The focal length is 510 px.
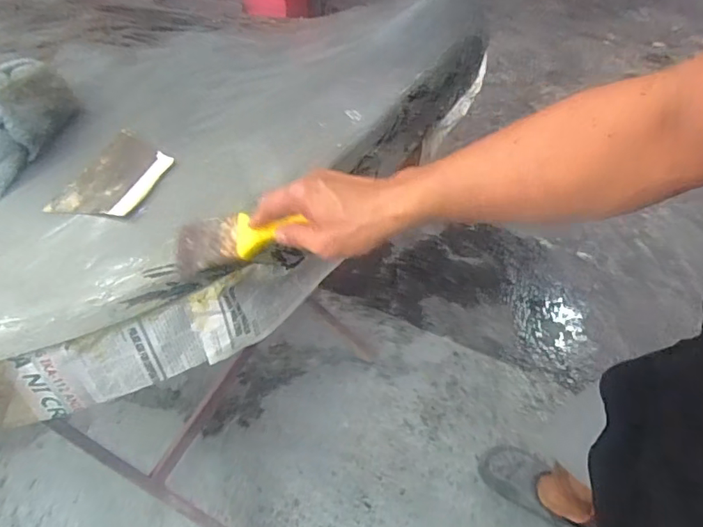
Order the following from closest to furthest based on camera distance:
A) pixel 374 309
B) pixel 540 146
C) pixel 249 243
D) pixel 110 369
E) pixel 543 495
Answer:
pixel 540 146
pixel 249 243
pixel 110 369
pixel 543 495
pixel 374 309

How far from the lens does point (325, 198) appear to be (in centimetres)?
43.5

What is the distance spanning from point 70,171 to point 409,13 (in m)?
0.541

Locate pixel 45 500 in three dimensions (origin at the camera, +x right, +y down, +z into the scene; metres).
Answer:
(-0.774, 0.599, 1.293)

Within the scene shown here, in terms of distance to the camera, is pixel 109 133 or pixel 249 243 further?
pixel 109 133

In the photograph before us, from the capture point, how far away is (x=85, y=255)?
1.761 feet

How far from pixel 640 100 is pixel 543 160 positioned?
0.224 ft

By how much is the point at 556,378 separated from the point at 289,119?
107.6 centimetres

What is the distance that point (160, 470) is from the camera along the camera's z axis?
3.530 feet

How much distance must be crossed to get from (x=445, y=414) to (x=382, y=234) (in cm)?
103.2

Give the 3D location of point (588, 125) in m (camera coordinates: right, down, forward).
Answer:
(0.163, -0.095, 0.351)

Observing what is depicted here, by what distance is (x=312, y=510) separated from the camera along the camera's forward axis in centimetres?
121.0

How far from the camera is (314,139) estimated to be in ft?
2.124

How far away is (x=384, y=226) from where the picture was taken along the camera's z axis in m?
0.420

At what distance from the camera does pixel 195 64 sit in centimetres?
74.9

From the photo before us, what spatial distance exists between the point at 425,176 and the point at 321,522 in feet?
3.396

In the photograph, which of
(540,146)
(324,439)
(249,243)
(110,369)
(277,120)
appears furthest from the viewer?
(324,439)

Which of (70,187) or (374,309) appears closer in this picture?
(70,187)

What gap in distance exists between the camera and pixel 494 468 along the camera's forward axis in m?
1.165

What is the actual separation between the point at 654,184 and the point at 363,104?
43.5cm

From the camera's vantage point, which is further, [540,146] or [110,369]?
[110,369]

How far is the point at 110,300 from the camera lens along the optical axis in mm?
522

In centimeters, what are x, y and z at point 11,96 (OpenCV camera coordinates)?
(-39.6, -19.4, 59.6)
